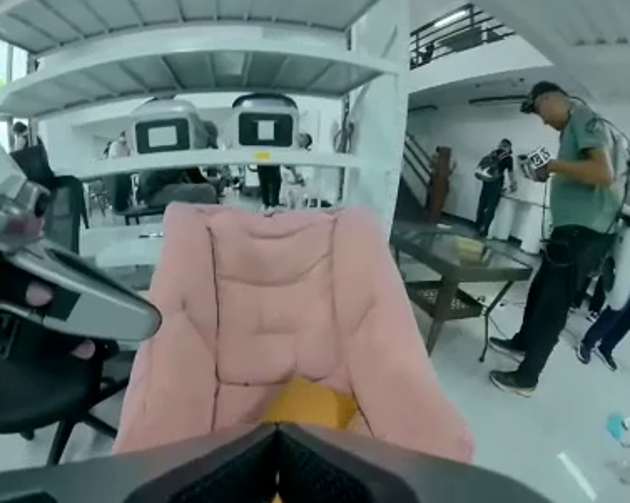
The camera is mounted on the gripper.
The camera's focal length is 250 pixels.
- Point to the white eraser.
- I can't answer that: there isn't a white eraser in the photo.
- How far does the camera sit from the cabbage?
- The camera can't see the cabbage from here.
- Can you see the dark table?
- Yes.
